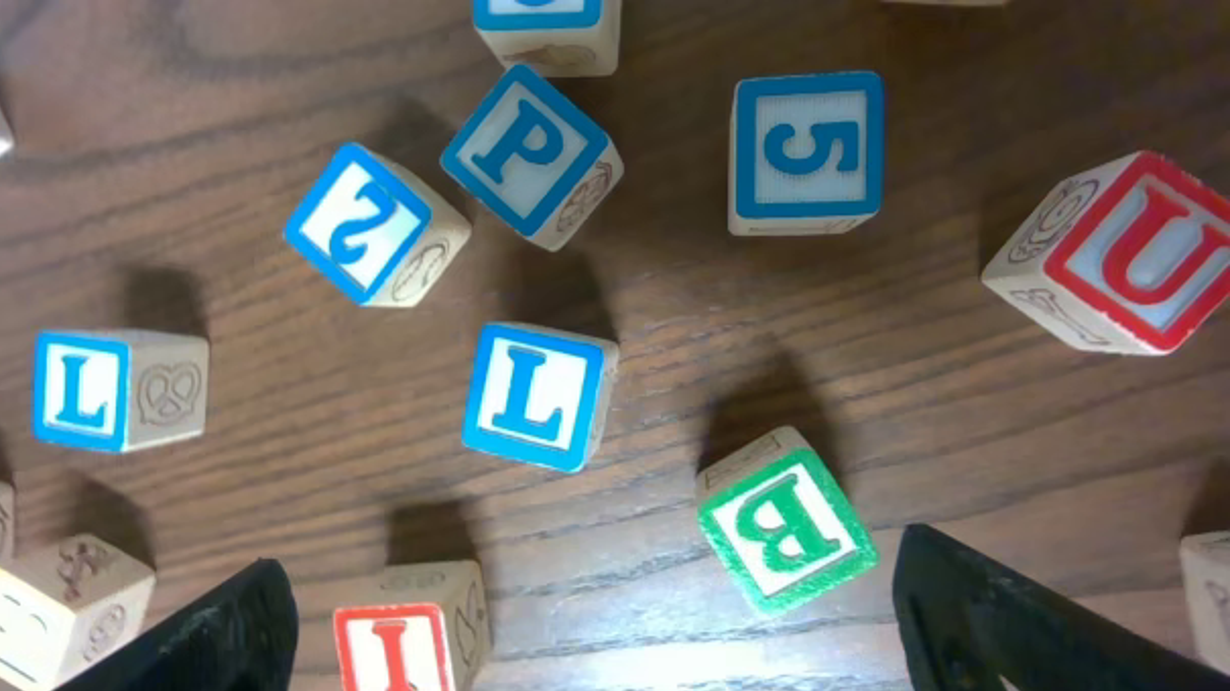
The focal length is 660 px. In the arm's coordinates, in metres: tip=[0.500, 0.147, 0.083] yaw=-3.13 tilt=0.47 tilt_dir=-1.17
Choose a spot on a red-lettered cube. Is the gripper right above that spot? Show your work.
Red-lettered cube: pixel (1111, 267)
Going straight down, the gripper lands at: (635, 489)
Gap right in the picture ≈ 0.099 m
Gap up in the picture ≈ 0.054 m
Picture right, in the arm's axes = (cos(yaw), sin(yaw)) = (cos(-3.13), sin(-3.13)) = (-1.000, -0.012)
Picture up, in the arm's axes = (-sin(yaw), cos(yaw)) = (0.012, -1.000)
Move = gap right × picture right + gap up × picture up = 0.099 × (-1.000, -0.012) + 0.054 × (0.012, -1.000) = (-0.098, -0.055) m
Target = tip + move = (0.500, 0.147) + (-0.098, -0.055) = (0.402, 0.092) m
Distance to move = √((-0.098)² + (-0.055)²) = 0.112 m
Lined up (within 0.02 m)? 0.112 ≥ 0.02, so no
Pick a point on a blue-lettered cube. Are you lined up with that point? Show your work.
Blue-lettered cube: pixel (808, 155)
Going straight down, the gripper lands at: (635, 489)
Gap right in the picture ≈ 0.040 m
Gap up in the picture ≈ 0.079 m
Picture right, in the arm's axes = (cos(yaw), sin(yaw)) = (cos(-3.13), sin(-3.13)) = (-1.000, -0.012)
Picture up, in the arm's axes = (-sin(yaw), cos(yaw)) = (0.012, -1.000)
Move = gap right × picture right + gap up × picture up = 0.040 × (-1.000, -0.012) + 0.079 × (0.012, -1.000) = (-0.039, -0.079) m
Target = tip + move = (0.500, 0.147) + (-0.039, -0.079) = (0.461, 0.068) m
Distance to move = √((-0.039)² + (-0.079)²) = 0.088 m
Lined up (within 0.02 m)? 0.088 ≥ 0.02, so no
